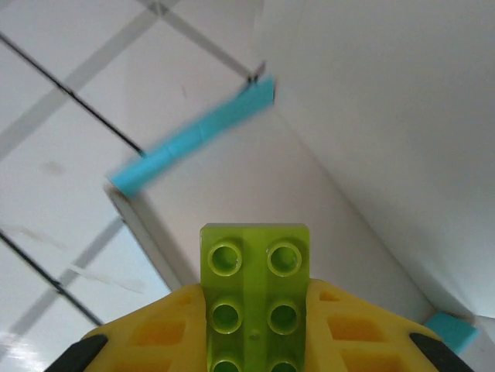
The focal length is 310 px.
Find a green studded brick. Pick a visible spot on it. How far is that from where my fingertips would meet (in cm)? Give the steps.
Where the fingertips would meet: pixel (254, 302), depth: about 9.3 cm
Green studded brick: pixel (255, 271), depth: about 8.3 cm
Forward = object depth - fingertip depth = 8.3 - 9.3 = -1.0 cm
Right of the fingertips: about 0.0 cm
Down from the fingertips: about -1.2 cm
Distance = sqrt(forward^2 + right^2 + down^2) = sqrt((-1.0)^2 + 0.0^2 + (-1.2)^2) = 1.6 cm
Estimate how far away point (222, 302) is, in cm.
8.2
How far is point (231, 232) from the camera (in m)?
0.084
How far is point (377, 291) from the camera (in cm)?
20.8
